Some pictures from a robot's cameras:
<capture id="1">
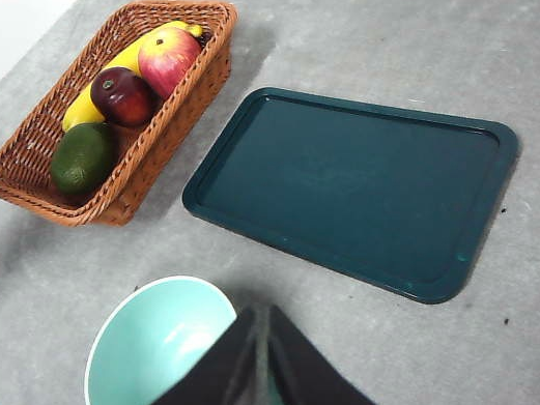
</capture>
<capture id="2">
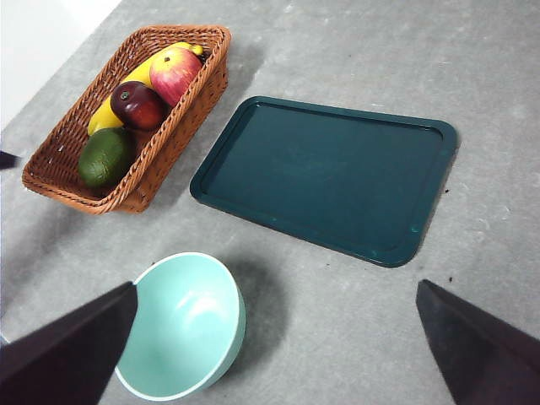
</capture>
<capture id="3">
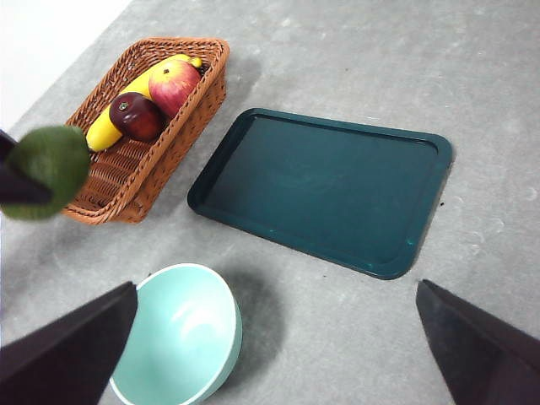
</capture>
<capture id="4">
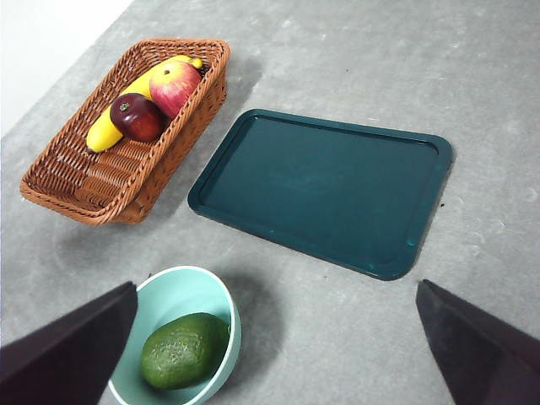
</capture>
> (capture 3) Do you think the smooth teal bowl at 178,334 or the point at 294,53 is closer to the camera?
the smooth teal bowl at 178,334
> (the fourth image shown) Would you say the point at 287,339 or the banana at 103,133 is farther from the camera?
the banana at 103,133
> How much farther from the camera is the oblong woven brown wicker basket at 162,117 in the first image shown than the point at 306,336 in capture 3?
0.110 metres
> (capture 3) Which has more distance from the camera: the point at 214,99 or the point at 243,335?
the point at 214,99
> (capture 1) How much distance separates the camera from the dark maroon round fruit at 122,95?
about 0.490 metres
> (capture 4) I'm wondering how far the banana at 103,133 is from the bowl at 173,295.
about 0.268 metres
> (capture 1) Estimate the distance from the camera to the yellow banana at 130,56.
about 0.537 metres
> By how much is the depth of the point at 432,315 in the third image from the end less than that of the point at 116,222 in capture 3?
0.374 metres
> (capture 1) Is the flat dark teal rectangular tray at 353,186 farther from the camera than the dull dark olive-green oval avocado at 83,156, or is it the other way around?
the dull dark olive-green oval avocado
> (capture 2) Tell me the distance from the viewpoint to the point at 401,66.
about 0.445 metres
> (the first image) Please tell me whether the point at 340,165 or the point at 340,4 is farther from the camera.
the point at 340,4
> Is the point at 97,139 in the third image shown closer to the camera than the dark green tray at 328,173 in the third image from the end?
no
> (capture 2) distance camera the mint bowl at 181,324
about 0.368 metres
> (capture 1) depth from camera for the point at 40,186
about 0.533 metres
